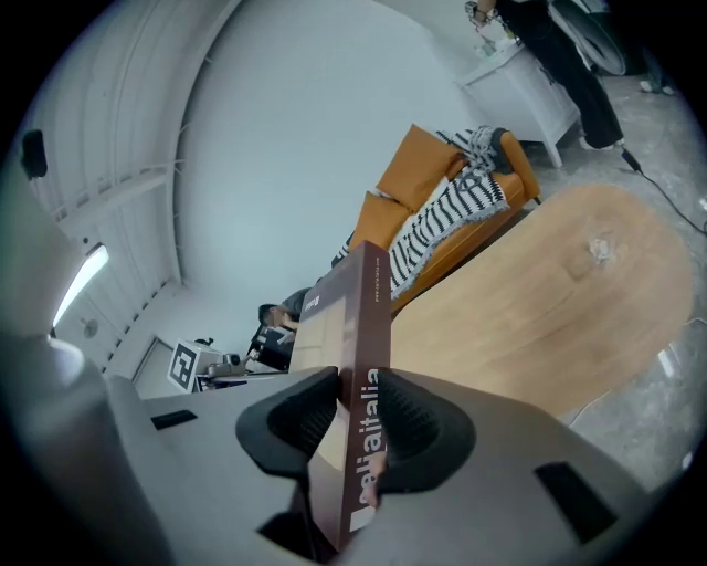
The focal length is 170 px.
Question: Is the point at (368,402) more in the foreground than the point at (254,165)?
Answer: yes

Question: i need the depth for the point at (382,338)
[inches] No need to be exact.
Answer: about 4 in

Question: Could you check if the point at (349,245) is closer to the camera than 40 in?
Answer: no

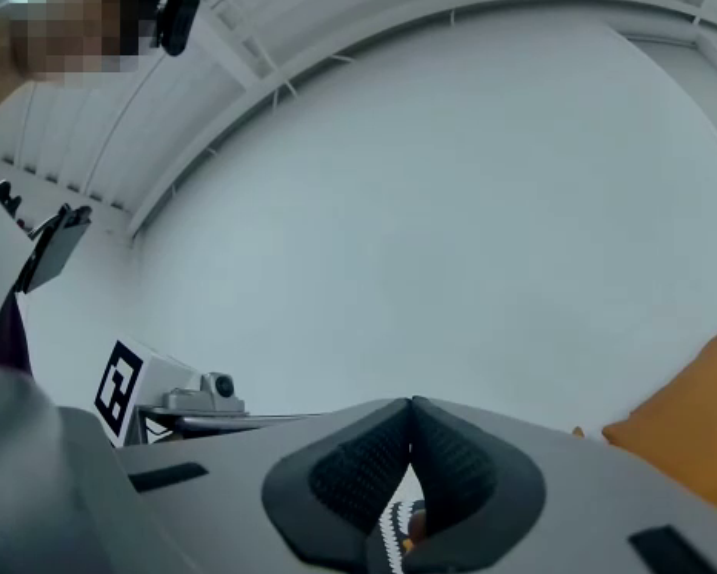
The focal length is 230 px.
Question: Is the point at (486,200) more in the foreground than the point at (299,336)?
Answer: yes

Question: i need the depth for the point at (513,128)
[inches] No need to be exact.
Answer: about 24 in

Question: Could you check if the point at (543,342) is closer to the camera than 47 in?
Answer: yes

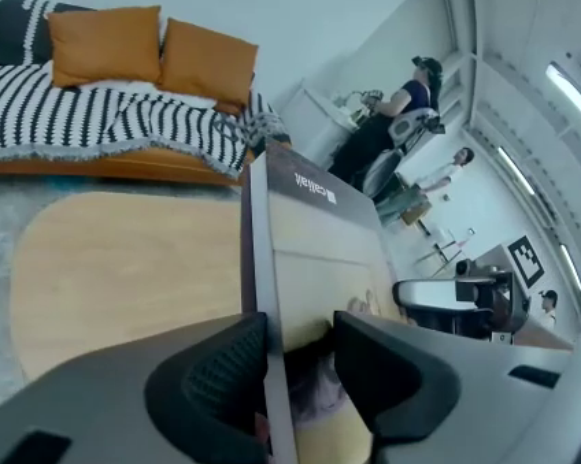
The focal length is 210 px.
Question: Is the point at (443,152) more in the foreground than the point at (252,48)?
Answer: no

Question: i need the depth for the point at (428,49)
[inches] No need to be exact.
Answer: about 67 in

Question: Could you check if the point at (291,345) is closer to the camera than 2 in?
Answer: no

